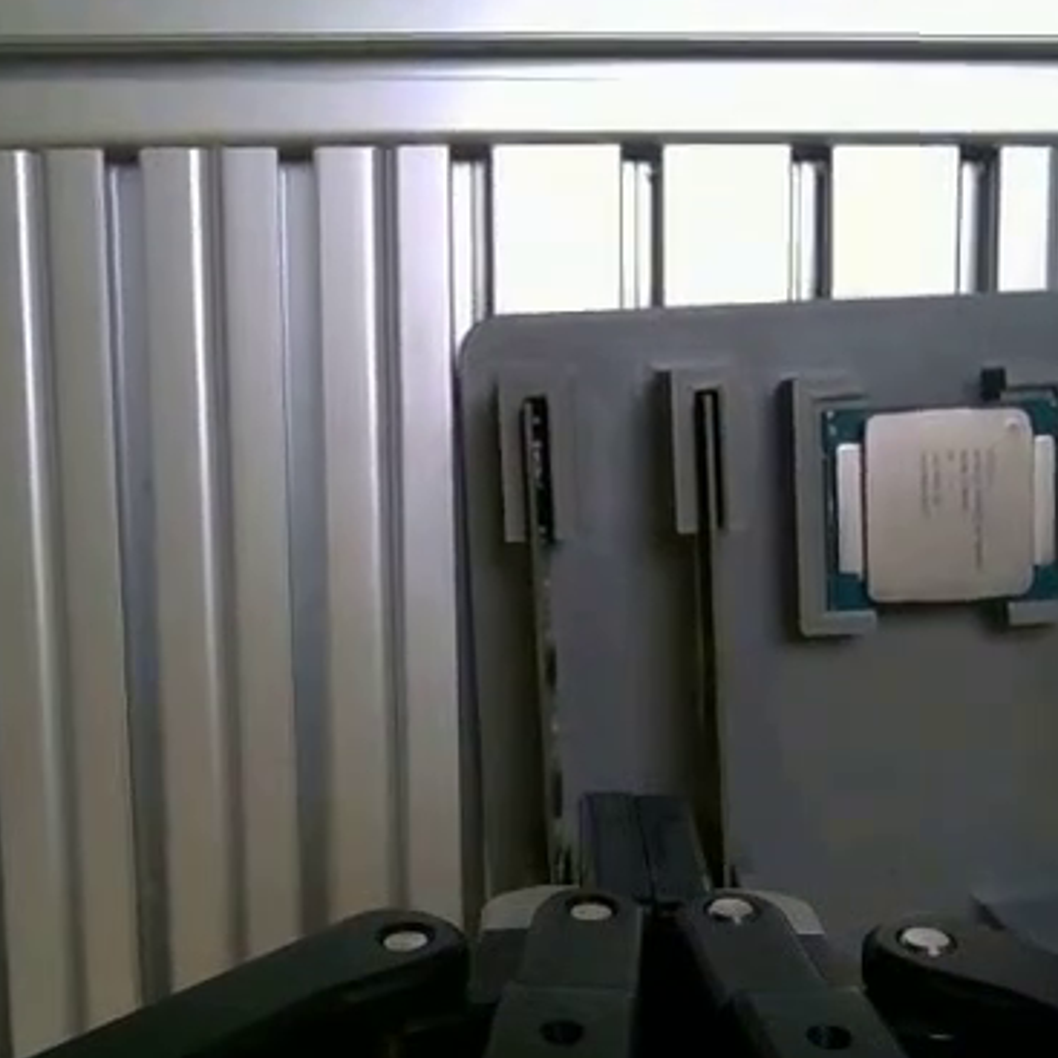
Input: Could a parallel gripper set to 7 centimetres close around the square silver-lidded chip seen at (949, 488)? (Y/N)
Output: Y
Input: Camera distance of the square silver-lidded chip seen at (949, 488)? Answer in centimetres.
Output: Looks like 24.9 centimetres.
